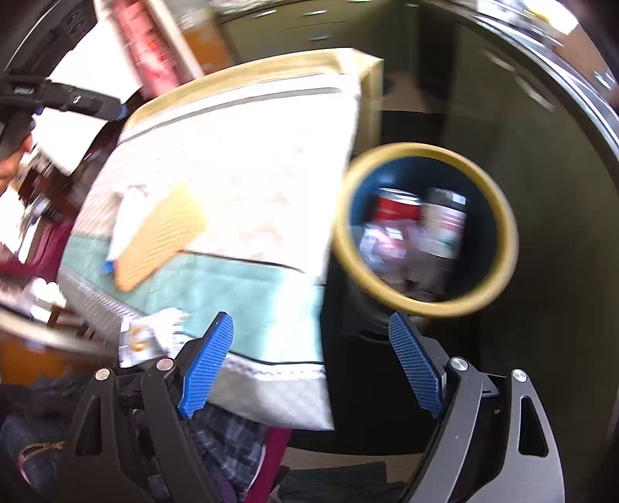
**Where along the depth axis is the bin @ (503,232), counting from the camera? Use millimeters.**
~220 millimeters

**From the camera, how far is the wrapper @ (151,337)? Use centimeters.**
~18.4 centimeters

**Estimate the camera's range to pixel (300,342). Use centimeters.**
~20.6 centimeters

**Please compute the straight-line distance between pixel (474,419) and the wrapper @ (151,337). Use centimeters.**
~24.5 centimeters

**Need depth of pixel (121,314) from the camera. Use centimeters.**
~23.7 centimeters

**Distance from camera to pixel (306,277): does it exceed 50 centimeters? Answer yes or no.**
no

